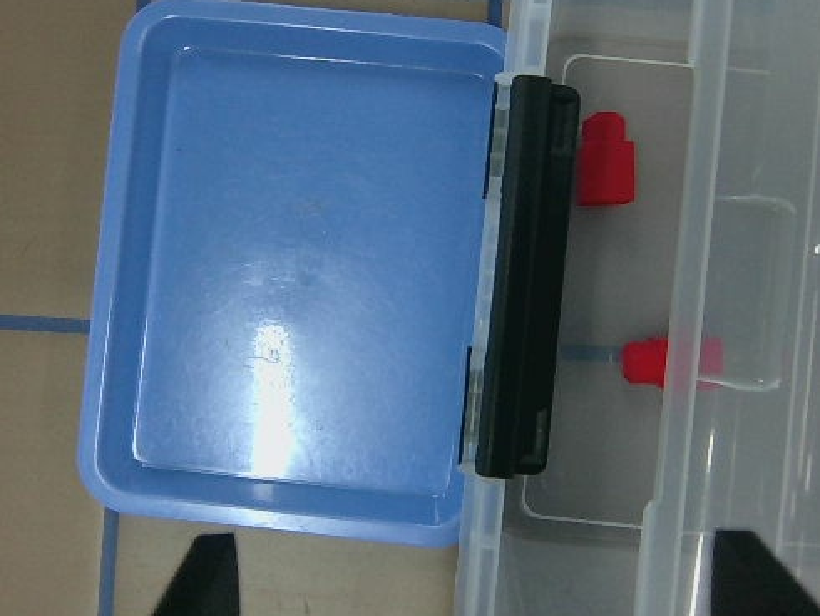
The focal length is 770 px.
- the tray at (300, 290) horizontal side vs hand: left
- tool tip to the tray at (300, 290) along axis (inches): 14.3
